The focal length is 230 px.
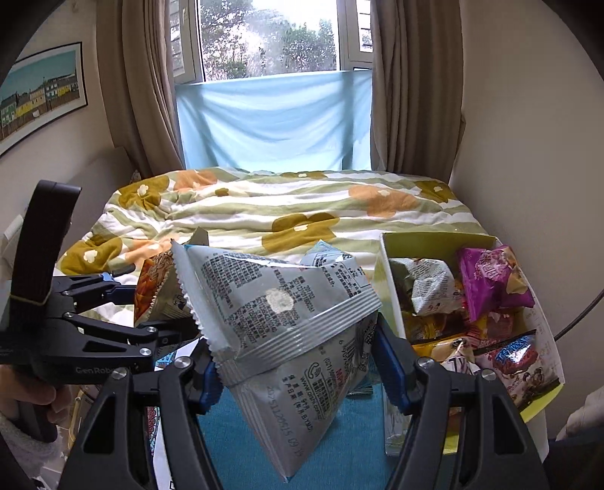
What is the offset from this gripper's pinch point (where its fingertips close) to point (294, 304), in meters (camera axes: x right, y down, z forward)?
(-0.004, -0.020, -0.052)

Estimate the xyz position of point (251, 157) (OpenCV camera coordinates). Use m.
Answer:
(-0.322, -0.629, 1.346)

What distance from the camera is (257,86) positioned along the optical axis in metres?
1.063

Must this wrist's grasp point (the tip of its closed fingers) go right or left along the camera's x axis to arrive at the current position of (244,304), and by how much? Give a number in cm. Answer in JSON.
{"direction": "left", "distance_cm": 2.2}

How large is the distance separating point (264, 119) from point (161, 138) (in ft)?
2.085

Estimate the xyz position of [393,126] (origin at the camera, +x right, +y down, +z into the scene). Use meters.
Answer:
(0.490, -0.710, 1.039)

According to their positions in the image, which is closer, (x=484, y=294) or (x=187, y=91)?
(x=484, y=294)

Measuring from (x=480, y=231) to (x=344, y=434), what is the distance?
2.980ft

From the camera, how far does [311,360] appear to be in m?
0.075

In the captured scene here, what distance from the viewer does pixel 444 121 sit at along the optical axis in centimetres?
97.4

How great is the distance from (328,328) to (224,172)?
4.188 feet

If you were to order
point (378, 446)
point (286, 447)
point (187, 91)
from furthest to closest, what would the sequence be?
point (187, 91) > point (378, 446) > point (286, 447)

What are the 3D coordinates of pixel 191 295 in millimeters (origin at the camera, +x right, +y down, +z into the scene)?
(-41, 14, 79)

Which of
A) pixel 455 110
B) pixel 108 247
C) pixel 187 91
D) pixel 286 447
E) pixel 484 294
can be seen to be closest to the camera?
pixel 286 447

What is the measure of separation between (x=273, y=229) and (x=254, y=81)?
962mm

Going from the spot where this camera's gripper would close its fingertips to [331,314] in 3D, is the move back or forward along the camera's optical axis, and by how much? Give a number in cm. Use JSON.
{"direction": "back", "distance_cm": 5.0}

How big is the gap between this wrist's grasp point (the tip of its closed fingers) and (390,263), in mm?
221

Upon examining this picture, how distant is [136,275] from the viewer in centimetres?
68.8

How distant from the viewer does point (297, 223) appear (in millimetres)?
841

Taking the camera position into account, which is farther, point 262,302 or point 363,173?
point 363,173

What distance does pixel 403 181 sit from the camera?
1081mm

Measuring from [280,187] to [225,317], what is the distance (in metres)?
1.005

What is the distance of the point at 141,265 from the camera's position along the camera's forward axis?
724mm

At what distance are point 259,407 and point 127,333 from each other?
0.077 meters

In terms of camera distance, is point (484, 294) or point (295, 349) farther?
point (484, 294)

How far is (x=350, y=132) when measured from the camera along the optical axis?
4.108 ft

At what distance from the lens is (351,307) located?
8.3cm
